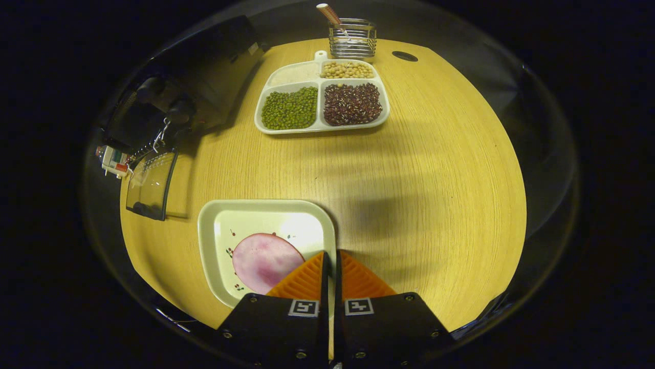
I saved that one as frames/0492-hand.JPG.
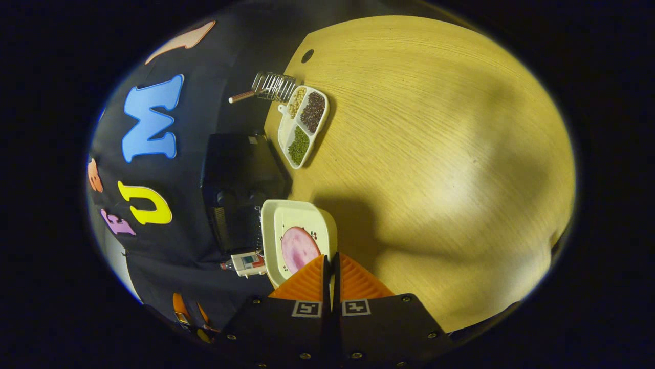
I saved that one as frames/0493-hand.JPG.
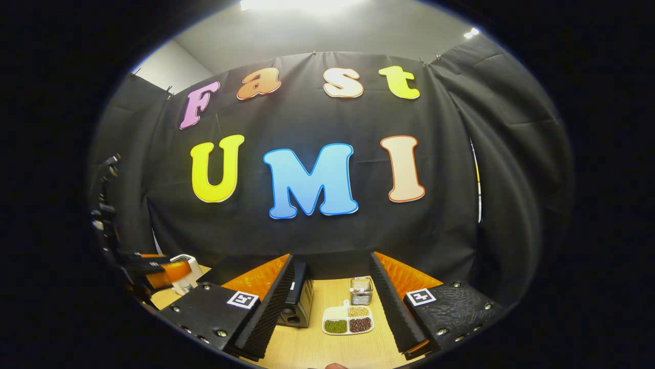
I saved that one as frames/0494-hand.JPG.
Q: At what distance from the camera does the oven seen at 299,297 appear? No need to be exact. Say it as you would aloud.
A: Thirty-two centimetres
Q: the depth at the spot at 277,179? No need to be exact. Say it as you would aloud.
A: Sixty centimetres
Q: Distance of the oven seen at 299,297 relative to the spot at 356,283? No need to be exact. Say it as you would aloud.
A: Twenty-seven centimetres
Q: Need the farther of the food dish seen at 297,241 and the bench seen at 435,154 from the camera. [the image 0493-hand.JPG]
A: The food dish
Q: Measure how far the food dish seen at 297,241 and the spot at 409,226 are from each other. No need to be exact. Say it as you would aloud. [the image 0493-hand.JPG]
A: Thirteen centimetres
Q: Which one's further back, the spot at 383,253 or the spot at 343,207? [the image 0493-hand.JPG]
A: The spot at 343,207
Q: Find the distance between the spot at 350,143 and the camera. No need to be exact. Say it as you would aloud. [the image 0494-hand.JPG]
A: Sixty centimetres
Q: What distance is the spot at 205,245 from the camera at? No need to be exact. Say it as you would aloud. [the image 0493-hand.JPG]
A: Sixty-seven centimetres
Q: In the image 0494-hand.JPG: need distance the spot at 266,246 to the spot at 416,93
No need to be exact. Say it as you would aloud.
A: One hundred six centimetres
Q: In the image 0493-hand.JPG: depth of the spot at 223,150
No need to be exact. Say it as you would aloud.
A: Thirty-two centimetres
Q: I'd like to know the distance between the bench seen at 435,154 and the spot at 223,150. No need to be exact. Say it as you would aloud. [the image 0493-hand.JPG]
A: Forty centimetres
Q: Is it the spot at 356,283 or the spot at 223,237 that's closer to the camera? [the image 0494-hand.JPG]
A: The spot at 356,283
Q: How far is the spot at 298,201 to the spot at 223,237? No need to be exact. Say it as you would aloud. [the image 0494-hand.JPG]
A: Forty-one centimetres
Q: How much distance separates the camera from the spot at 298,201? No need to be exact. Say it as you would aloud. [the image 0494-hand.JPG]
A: Sixty-one centimetres
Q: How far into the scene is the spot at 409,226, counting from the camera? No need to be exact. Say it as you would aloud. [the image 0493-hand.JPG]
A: Fifteen centimetres
